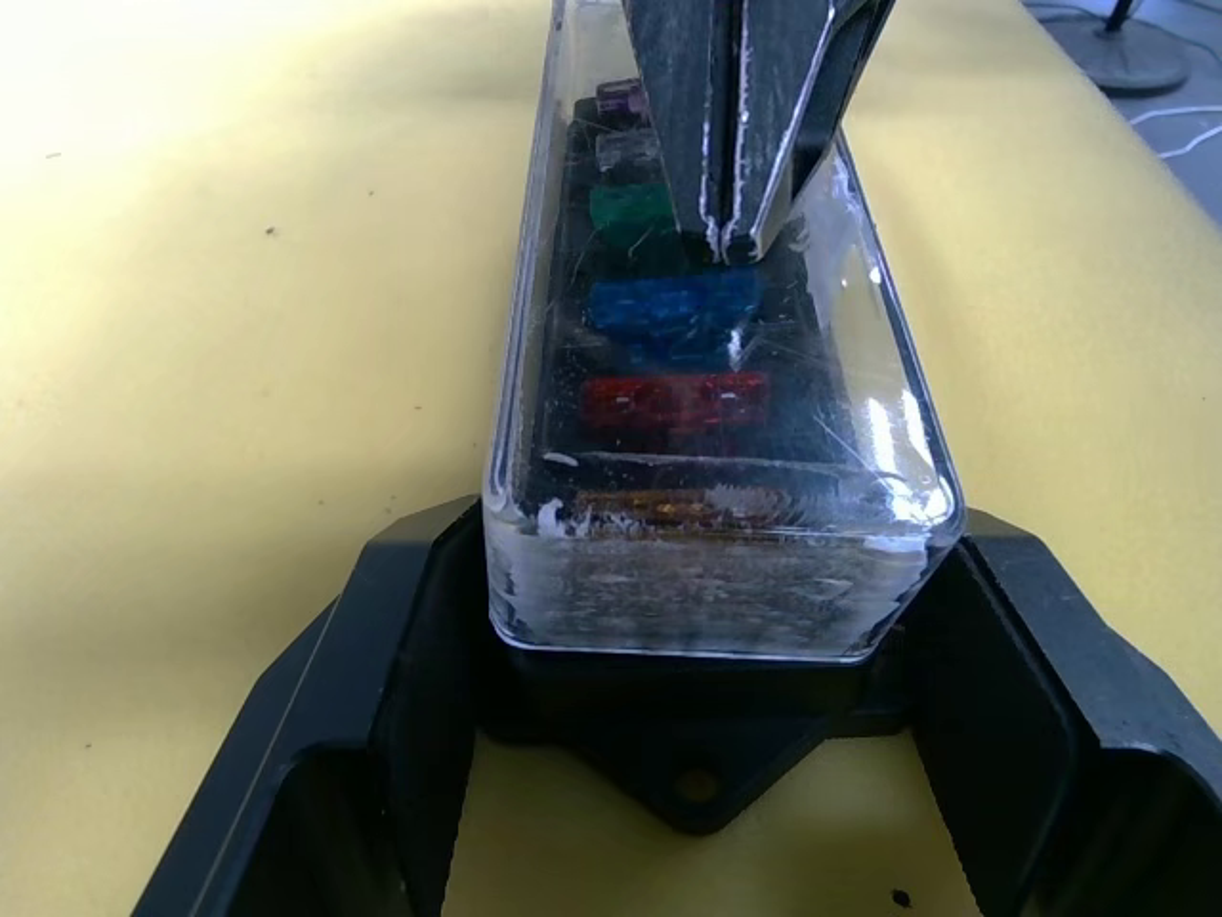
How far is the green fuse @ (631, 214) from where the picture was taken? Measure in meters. ~0.08 meters
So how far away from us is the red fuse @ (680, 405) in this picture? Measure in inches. ~3 inches
